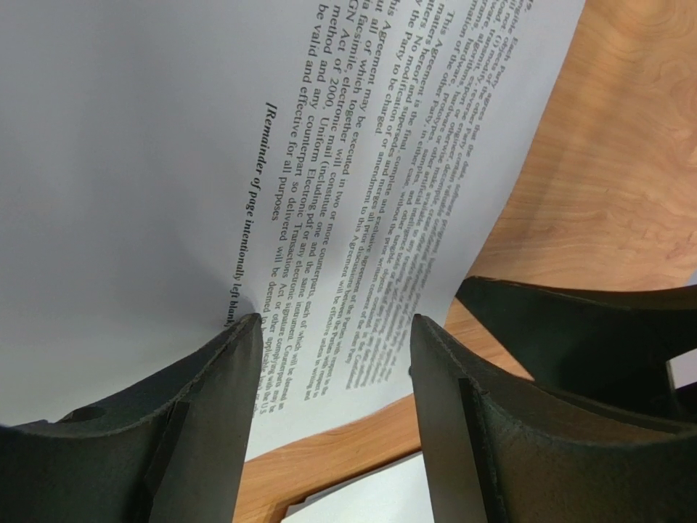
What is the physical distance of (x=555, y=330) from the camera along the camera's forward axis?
0.210 metres

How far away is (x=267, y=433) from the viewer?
185mm

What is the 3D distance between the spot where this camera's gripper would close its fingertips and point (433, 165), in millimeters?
67

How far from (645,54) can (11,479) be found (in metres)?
0.281

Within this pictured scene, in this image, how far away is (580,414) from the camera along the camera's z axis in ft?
0.251

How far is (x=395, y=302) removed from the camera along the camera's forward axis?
19.5 centimetres

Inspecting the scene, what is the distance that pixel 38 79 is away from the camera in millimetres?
83

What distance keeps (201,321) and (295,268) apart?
0.033 metres

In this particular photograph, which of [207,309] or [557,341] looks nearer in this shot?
[207,309]

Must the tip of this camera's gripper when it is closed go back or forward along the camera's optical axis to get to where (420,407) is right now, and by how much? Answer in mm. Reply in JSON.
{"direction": "back", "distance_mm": 19}

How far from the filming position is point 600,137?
0.797ft

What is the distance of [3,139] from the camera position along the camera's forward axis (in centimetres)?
8.4

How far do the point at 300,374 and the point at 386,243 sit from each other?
60 millimetres

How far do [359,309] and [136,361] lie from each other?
0.084 meters

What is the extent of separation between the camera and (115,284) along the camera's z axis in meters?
0.113

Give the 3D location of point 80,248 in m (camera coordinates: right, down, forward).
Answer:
(-0.060, -0.003, 0.103)

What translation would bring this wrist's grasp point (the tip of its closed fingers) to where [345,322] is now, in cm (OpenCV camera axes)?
(0.3, 0.3, 3.2)

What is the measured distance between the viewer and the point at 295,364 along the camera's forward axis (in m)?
0.174

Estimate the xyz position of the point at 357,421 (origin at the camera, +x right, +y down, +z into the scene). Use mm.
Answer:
(4, 78, 230)

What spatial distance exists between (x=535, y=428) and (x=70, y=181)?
3.79 inches

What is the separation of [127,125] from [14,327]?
52 millimetres

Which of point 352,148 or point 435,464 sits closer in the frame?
point 435,464

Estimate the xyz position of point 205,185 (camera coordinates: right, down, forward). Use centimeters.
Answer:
(-3.6, -1.9, 11.6)

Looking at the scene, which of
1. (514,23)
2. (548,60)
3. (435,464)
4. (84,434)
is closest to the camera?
(84,434)

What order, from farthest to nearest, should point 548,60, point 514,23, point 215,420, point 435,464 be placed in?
1. point 548,60
2. point 514,23
3. point 435,464
4. point 215,420

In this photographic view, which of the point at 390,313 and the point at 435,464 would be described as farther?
the point at 390,313

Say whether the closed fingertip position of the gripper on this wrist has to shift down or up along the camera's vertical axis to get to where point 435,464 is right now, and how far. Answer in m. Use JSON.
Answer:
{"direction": "down", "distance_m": 0.028}
